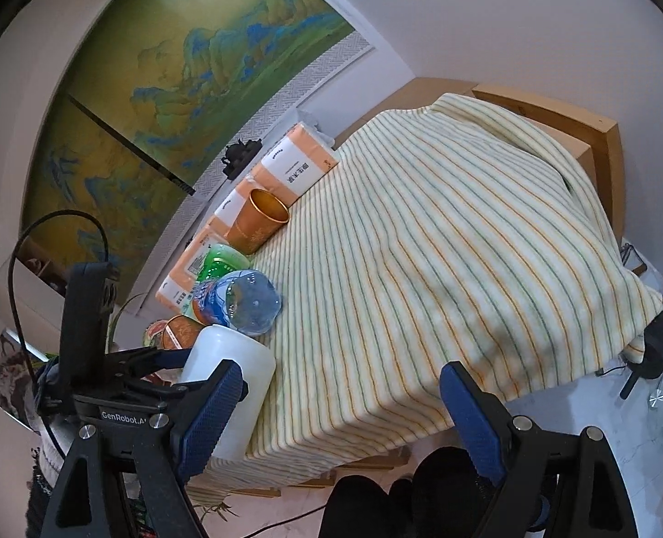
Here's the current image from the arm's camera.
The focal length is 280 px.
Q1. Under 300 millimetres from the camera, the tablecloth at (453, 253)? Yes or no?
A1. yes

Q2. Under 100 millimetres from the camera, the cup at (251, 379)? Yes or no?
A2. no

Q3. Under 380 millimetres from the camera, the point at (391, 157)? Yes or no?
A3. yes

